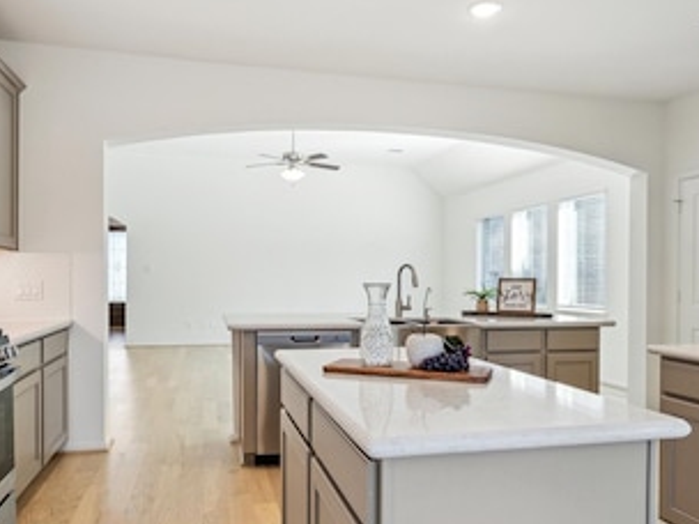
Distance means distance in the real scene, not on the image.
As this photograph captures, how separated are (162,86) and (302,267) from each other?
6.10m

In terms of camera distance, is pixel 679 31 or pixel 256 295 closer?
pixel 679 31

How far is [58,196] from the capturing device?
13.2ft

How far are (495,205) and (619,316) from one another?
2.99 meters

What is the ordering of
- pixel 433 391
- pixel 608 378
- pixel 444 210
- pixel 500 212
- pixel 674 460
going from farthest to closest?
pixel 444 210
pixel 500 212
pixel 608 378
pixel 674 460
pixel 433 391

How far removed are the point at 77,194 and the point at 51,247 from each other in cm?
37

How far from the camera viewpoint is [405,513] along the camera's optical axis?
4.24ft

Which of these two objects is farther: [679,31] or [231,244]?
[231,244]

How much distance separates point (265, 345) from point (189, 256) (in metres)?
6.12

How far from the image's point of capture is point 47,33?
3.83m

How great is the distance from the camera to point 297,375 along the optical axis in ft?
6.58

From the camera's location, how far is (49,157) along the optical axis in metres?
4.00

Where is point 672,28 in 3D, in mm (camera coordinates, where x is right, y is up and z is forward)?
(1879, 1360, 3902)

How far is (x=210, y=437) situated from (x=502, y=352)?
213 centimetres

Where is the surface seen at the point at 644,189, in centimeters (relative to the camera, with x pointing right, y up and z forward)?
(242, 59, 544)

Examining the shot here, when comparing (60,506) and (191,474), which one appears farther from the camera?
(191,474)

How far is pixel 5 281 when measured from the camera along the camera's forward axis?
393 centimetres

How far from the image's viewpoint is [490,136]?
16.3 feet

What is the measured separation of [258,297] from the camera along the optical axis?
10.0 meters

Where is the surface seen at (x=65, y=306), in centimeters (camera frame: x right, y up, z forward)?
(-183, -29, 400)

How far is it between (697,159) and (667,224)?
0.57m

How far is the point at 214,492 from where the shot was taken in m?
3.36

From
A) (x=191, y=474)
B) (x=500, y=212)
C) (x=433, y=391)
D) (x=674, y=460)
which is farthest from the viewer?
(x=500, y=212)
